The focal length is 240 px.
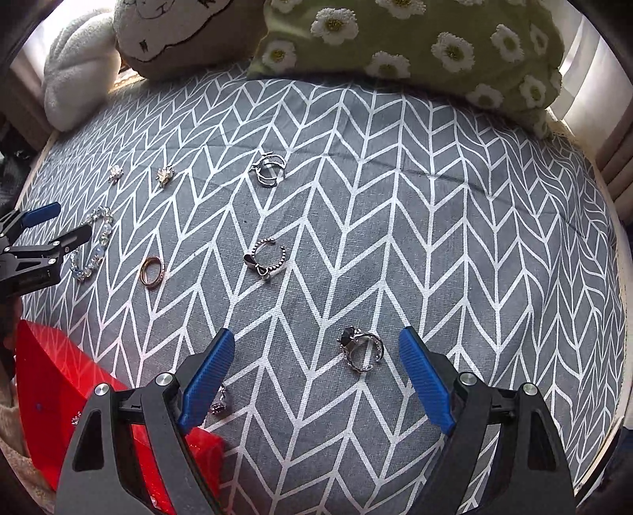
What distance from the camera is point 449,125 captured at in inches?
7.00

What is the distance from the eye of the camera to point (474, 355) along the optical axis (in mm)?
116

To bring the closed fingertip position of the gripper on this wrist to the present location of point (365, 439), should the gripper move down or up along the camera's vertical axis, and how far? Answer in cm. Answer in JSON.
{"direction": "down", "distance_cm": 6.1}

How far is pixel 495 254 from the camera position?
13.8 cm

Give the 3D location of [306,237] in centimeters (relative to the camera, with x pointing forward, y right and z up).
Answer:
(14.9, -0.5, 1.6)

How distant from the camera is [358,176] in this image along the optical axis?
16.2cm

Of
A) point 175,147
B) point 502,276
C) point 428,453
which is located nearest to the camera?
point 428,453

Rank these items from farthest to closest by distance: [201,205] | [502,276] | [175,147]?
[175,147], [201,205], [502,276]

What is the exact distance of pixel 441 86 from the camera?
6.95 inches

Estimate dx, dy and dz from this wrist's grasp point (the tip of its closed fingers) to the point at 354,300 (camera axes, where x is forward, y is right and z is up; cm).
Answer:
(0.5, 2.1, 1.6)

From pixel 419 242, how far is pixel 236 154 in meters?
0.153

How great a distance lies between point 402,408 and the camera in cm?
11.3

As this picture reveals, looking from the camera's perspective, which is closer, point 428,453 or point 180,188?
point 428,453

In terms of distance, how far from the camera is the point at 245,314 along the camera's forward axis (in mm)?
135

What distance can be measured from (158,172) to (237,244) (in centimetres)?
11.9

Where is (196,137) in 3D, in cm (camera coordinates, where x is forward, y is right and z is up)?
(18.8, -11.2, 11.9)

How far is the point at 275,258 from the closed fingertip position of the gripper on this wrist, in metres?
0.049

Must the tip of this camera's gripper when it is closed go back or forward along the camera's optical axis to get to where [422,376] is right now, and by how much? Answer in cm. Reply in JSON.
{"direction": "back", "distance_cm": 4.9}

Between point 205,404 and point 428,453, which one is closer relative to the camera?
point 205,404

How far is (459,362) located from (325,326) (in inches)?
3.32

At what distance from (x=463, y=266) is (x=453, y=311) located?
0.031m

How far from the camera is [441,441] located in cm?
9.9

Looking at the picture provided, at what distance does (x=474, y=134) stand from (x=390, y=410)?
0.801ft

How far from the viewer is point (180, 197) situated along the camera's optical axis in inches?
6.52

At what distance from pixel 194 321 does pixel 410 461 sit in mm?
154

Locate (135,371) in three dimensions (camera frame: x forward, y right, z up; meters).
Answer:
(0.123, -0.124, -0.075)
